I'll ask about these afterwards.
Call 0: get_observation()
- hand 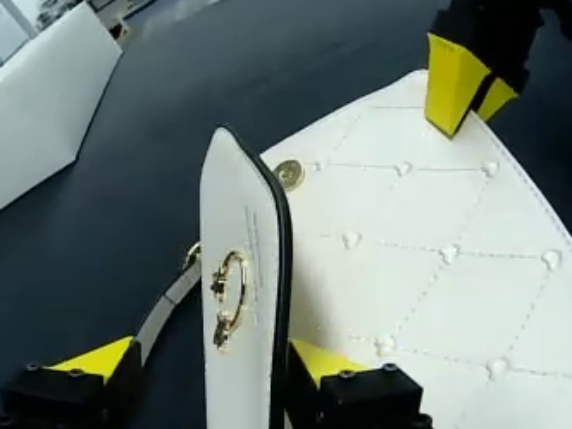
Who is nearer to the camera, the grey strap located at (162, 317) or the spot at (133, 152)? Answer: The grey strap located at (162, 317)
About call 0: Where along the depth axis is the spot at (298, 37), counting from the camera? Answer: 390 mm
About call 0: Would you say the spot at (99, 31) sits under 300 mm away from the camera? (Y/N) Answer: N
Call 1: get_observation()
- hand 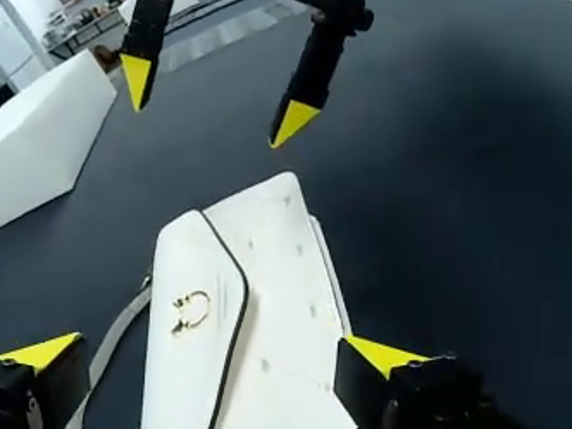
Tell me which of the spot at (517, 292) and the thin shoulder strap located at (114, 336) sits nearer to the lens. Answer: The spot at (517, 292)
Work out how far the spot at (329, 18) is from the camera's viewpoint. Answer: 200 mm
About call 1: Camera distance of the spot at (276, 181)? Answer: 294 mm
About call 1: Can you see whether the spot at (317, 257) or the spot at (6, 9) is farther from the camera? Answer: The spot at (6, 9)
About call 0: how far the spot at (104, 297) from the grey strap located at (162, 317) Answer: 67 mm
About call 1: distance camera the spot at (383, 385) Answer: 83 mm
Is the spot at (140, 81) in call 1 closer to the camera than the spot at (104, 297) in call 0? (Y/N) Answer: Y
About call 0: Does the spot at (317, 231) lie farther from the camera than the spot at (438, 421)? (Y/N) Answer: Y
